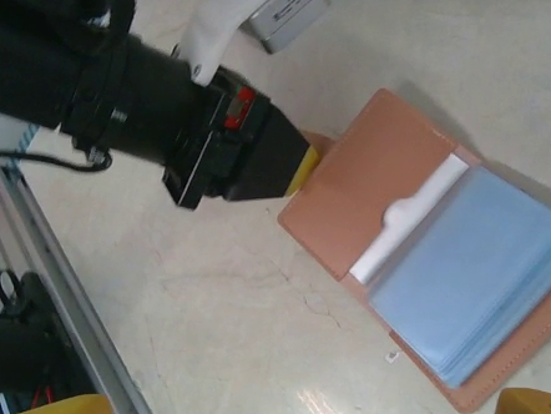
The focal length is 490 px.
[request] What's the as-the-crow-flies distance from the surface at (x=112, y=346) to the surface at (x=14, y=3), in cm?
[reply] Roughly 29.3 cm
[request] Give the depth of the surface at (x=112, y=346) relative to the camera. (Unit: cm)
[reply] Roughly 41.2 cm
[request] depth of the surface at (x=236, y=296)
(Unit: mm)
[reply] Roughly 346 mm
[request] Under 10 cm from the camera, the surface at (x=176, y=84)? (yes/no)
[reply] No
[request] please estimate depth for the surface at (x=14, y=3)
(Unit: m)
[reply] Roughly 0.198 m
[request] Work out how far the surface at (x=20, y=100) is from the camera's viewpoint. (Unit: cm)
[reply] Roughly 21.4 cm
